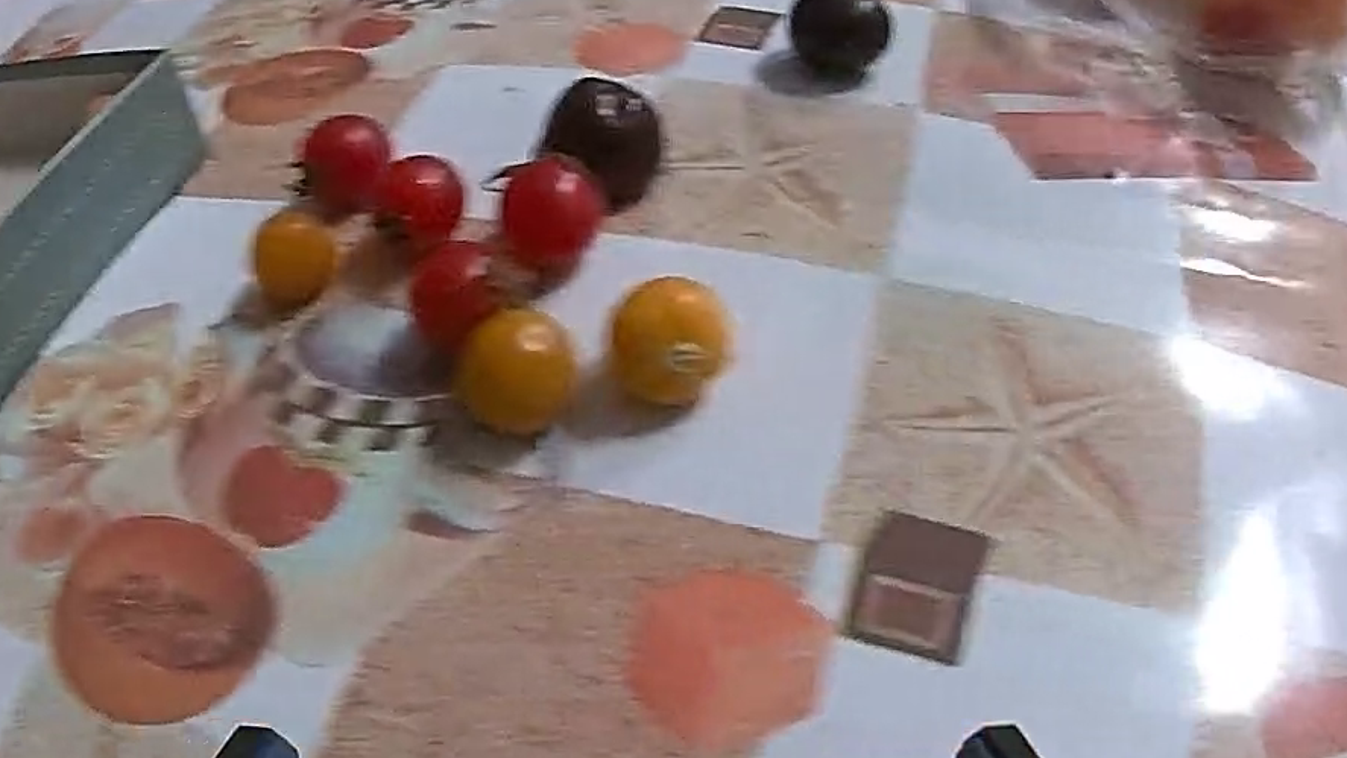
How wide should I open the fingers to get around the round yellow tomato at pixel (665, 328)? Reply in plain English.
Width-wise, the round yellow tomato at pixel (665, 328) comes in at 0.8 in.
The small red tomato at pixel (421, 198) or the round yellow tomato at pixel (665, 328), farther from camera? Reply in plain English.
Between the small red tomato at pixel (421, 198) and the round yellow tomato at pixel (665, 328), the one lying at greater depth is the small red tomato.
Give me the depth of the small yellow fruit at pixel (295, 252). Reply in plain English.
The camera is separated from the small yellow fruit at pixel (295, 252) by 7.3 in.
